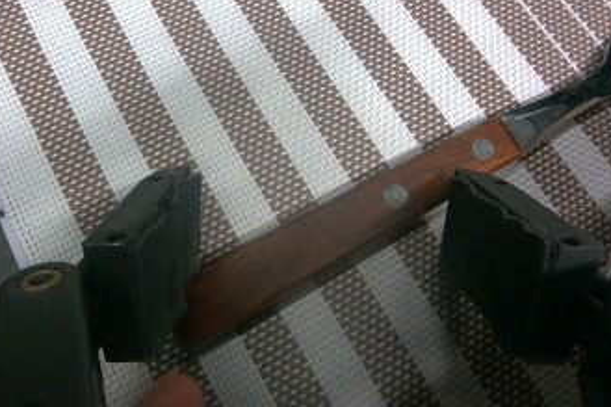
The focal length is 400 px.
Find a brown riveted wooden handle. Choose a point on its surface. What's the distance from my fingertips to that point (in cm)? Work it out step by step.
Where the fingertips would meet: at (318, 211), depth: about 11.4 cm
Brown riveted wooden handle: at (253, 277), depth: about 8.7 cm
Forward = object depth - fingertip depth = 8.7 - 11.4 = -2.7 cm
Right of the fingertips: about -1.6 cm
Down from the fingertips: about 1.3 cm
Distance = sqrt(forward^2 + right^2 + down^2) = sqrt((-2.7)^2 + (-1.6)^2 + 1.3^2) = 3.4 cm
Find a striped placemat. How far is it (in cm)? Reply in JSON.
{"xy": [283, 73], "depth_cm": 11.7}
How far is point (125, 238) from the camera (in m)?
0.063
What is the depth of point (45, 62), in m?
0.114
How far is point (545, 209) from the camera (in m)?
0.073
